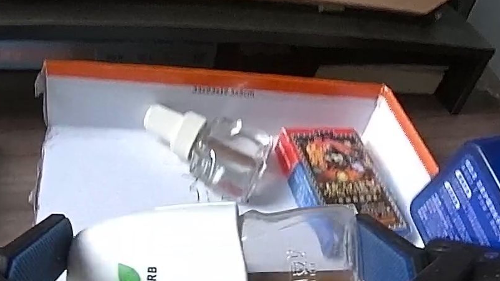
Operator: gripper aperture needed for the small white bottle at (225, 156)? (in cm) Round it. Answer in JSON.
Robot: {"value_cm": 3}
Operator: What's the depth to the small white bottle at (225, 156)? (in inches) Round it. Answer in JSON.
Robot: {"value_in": 10}
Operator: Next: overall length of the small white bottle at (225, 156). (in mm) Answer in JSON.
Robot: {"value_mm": 76}
